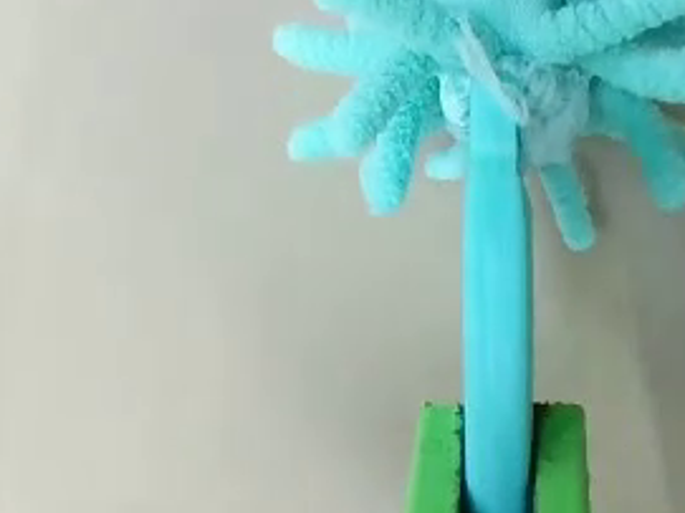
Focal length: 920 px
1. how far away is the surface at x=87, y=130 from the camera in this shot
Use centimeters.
26.1
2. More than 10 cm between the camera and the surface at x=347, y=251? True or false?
True
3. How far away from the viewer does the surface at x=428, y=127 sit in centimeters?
13.7
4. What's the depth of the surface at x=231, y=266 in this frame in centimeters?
24.4
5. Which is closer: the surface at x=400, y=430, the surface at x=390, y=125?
surface at x=390, y=125
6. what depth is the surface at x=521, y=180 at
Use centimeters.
12.5
